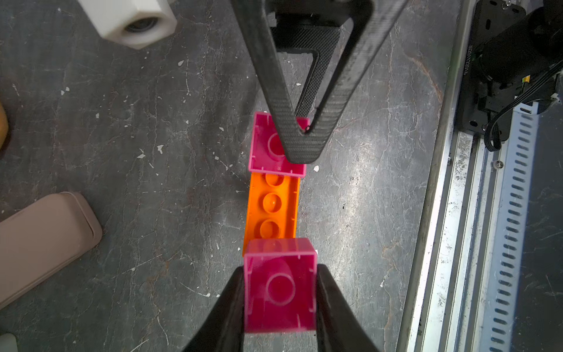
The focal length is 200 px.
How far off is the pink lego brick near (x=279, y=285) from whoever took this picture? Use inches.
I'd say 3.1 in.
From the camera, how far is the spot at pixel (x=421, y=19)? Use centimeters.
Maybe 29.1 cm.
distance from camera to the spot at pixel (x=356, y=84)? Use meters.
About 0.081 m.
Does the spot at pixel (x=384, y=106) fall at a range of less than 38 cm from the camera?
yes
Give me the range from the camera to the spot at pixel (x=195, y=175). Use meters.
Close to 0.247 m.
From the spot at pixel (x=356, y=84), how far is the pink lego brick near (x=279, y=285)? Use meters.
0.083 m or so.
